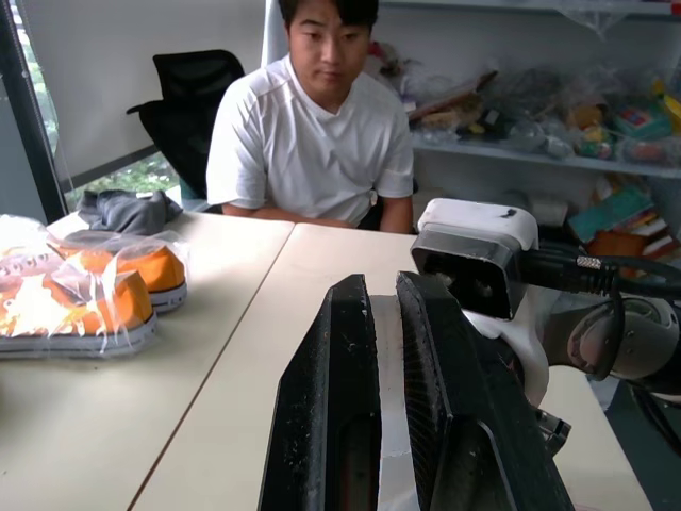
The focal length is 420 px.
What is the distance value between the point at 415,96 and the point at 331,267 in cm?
118.6

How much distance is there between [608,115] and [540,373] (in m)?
1.554

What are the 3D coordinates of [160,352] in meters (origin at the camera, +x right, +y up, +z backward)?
(-0.185, -0.097, -0.430)

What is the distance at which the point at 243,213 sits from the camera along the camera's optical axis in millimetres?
978

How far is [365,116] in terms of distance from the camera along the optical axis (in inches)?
36.98

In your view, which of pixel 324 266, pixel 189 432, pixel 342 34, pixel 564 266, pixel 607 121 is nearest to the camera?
pixel 564 266

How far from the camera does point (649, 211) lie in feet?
4.420

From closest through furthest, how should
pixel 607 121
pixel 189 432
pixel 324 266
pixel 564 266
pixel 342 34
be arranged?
pixel 564 266
pixel 189 432
pixel 324 266
pixel 342 34
pixel 607 121

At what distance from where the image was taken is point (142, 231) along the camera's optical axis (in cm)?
61.4

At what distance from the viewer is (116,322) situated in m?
0.403

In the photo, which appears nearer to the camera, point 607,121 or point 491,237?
point 491,237

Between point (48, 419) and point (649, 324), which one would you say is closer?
point (649, 324)

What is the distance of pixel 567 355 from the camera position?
265 millimetres

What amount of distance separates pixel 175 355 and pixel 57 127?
87.3 centimetres

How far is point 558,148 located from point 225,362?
136.2cm

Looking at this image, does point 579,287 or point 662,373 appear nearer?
point 579,287

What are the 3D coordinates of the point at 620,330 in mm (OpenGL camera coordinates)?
(163, -42, -240)

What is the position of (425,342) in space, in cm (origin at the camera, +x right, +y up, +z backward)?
(1.4, -1.4, -7.0)

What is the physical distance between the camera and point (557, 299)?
244 mm

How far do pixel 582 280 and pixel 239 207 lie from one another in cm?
88.5

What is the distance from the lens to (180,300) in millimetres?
497

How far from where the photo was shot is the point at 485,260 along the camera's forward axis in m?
0.164

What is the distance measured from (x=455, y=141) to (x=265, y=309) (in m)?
1.197
